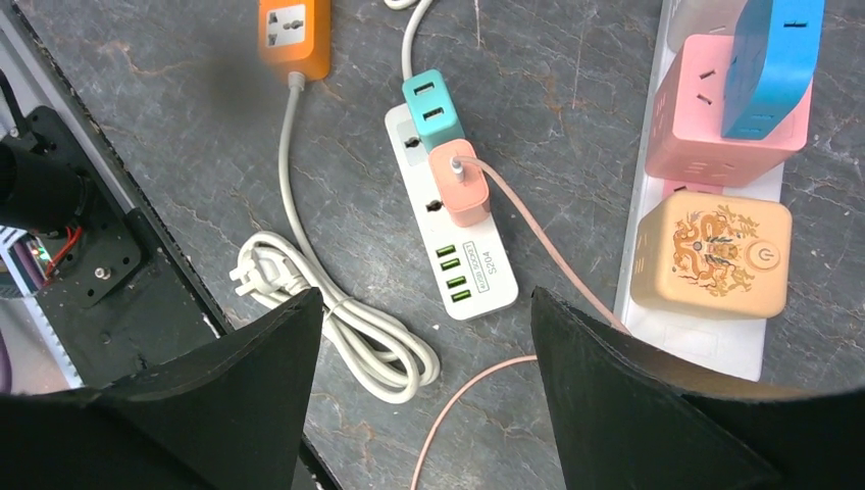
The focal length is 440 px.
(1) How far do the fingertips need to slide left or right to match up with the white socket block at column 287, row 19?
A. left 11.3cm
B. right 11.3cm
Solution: A
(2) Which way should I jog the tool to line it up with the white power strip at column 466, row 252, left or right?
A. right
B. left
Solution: A
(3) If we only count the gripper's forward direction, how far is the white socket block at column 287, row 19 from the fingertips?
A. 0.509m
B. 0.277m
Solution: B
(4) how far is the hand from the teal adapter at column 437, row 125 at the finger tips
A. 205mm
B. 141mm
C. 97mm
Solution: B
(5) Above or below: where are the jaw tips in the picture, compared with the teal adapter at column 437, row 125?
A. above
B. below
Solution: B
